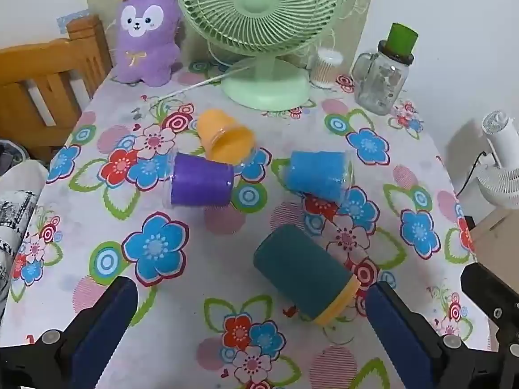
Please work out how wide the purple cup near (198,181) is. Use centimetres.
7.9 centimetres wide.
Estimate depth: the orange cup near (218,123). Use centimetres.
It's 36.5 centimetres away.
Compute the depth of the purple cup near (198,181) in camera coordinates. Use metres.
Roughly 0.316 metres.
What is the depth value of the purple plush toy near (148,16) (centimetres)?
About 40.3 centimetres.
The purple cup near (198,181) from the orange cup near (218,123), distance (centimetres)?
approx 9.9 centimetres
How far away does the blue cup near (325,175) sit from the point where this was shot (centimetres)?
It's about 33.6 centimetres away.
